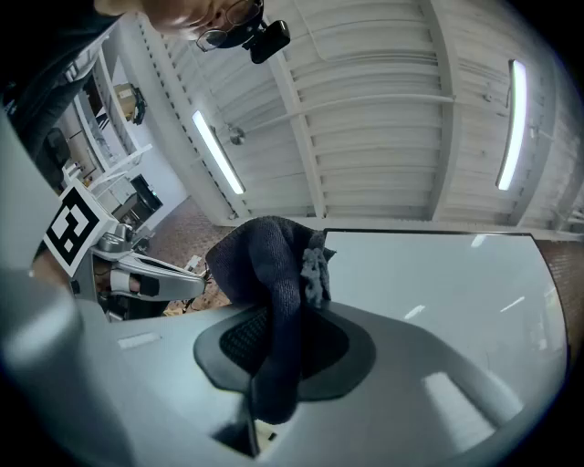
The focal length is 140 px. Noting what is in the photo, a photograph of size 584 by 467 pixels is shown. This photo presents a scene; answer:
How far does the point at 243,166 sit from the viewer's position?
5.814 feet

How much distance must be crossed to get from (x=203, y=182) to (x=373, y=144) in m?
2.441

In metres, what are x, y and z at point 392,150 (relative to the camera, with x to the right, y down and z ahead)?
(0.967, -0.757, 1.010)

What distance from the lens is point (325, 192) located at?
5.305ft

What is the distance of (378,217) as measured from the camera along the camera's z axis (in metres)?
1.545

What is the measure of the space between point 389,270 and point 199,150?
2.574 metres

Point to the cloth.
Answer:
(275, 302)

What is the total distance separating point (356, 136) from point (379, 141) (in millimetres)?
220

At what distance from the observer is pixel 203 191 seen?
2.090 meters

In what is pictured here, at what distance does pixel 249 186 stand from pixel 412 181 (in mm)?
2076

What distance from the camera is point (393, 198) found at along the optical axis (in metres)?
1.308

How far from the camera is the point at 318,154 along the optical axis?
133.2cm

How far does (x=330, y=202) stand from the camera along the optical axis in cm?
168.1

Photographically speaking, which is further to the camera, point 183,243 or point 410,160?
point 183,243

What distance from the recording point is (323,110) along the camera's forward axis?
1.019 m

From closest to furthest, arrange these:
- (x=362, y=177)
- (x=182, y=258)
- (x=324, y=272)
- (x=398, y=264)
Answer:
1. (x=324, y=272)
2. (x=398, y=264)
3. (x=362, y=177)
4. (x=182, y=258)

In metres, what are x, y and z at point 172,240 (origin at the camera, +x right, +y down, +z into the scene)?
(-2.689, 0.223, 2.603)

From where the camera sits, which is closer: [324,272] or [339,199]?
[324,272]
